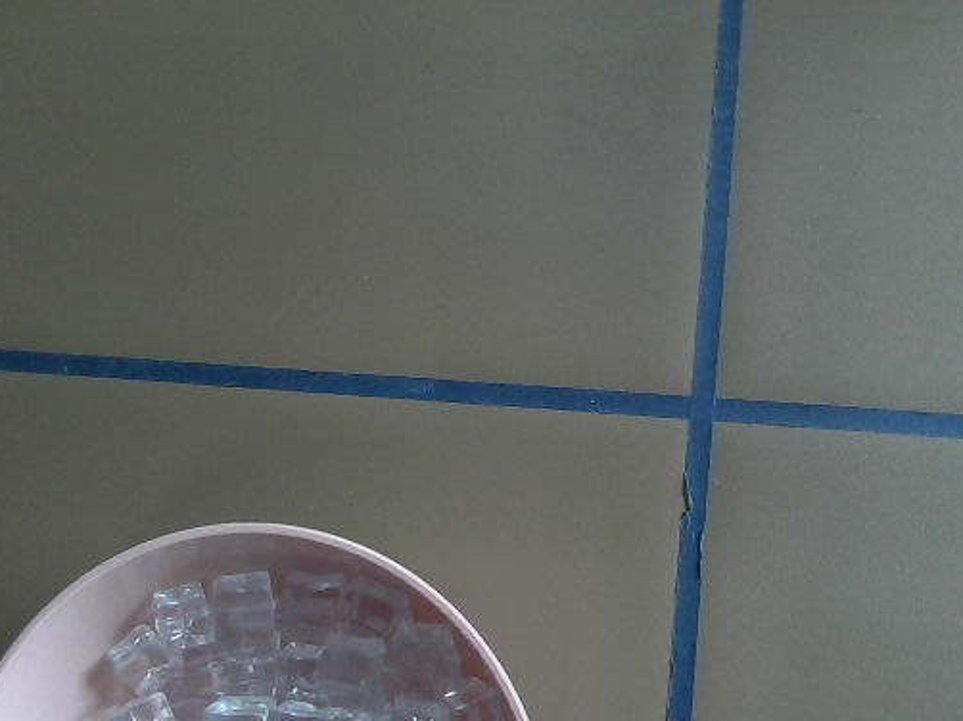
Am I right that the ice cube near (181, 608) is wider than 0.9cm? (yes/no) Yes.
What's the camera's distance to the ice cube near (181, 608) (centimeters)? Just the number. 33.7
